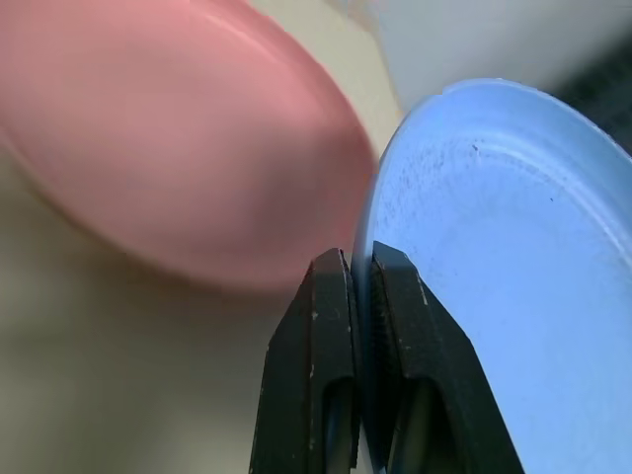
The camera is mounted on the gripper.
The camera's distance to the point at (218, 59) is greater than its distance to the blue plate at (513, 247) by 9.5 cm.
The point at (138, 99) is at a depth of 19.3 cm.
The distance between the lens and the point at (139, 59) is 20.3 cm.
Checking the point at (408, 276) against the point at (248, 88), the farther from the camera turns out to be the point at (248, 88).
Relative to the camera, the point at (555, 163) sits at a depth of 18.1 cm.
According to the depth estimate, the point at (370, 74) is 41.0 cm from the camera.
